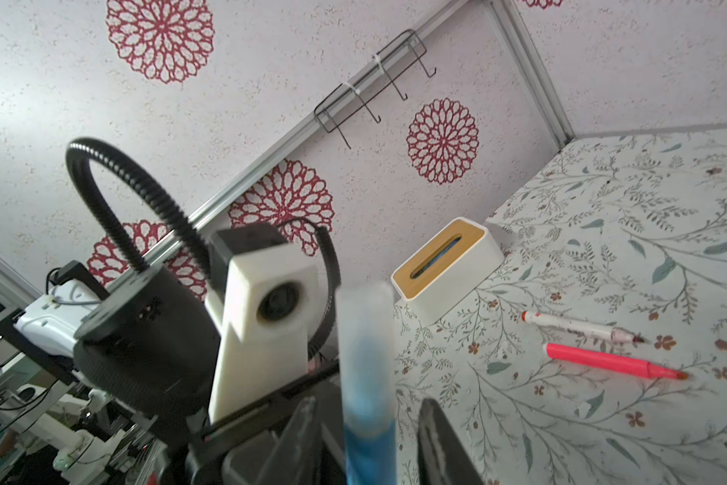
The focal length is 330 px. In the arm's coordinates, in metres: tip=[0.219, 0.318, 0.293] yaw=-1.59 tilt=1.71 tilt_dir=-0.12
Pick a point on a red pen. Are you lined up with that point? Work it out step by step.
Red pen: at (615, 363)
Going straight down, the gripper lands at: (376, 429)
Gap right in the image ≈ 0.111 m
Gap up in the image ≈ 0.193 m
Image right, in the arm's axes = (cos(yaw), sin(yaw)) = (cos(-1.59), sin(-1.59)) = (-0.019, -1.000)
Image up, in the arm's axes = (-sin(yaw), cos(yaw)) = (1.000, -0.019)
Move = gap right × image right + gap up × image up = 0.111 × (-0.019, -1.000) + 0.193 × (1.000, -0.019) = (0.191, -0.115) m
New position = tip + move = (0.219, 0.318) + (0.191, -0.115) = (0.410, 0.203) m
Length of the move = √(0.191² + (-0.115)²) = 0.223 m
Lined up (within 0.02 m)? 0.223 ≥ 0.02, so no
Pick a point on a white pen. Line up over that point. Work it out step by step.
White pen: at (582, 328)
Going straight down, the gripper lands at: (376, 429)
Gap right in the image ≈ 0.112 m
Gap up in the image ≈ 0.243 m
Image right, in the arm's axes = (cos(yaw), sin(yaw)) = (cos(-1.59), sin(-1.59)) = (-0.019, -1.000)
Image up, in the arm's axes = (-sin(yaw), cos(yaw)) = (1.000, -0.019)
Move = gap right × image right + gap up × image up = 0.112 × (-0.019, -1.000) + 0.243 × (1.000, -0.019) = (0.241, -0.117) m
New position = tip + move = (0.219, 0.318) + (0.241, -0.117) = (0.460, 0.201) m
Length of the move = √(0.241² + (-0.117)²) = 0.268 m
Lined up before the move (within 0.02 m)? 0.268 ≥ 0.02, so no
